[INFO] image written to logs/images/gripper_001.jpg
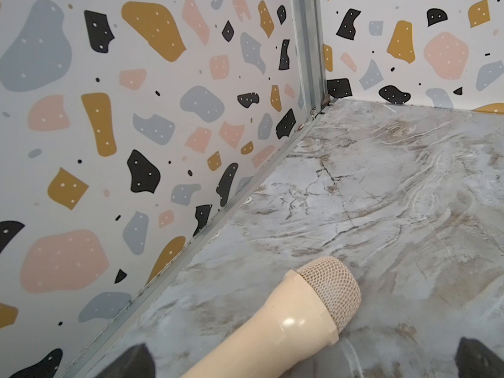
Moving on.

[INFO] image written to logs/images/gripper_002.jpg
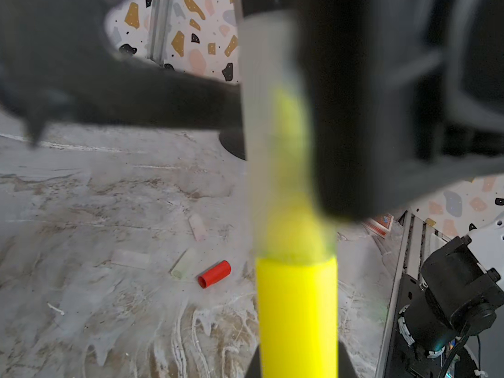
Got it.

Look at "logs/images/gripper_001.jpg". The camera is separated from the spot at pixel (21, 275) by 26.2 centimeters.
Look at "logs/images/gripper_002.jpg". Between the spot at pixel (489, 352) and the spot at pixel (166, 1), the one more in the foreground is the spot at pixel (489, 352).
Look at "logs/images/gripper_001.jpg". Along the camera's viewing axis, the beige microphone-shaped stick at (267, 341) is 17.3 centimeters out.
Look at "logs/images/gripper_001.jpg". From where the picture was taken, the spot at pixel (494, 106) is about 37.3 centimeters away.
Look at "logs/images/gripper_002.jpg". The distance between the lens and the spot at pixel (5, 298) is 31.8 centimeters.
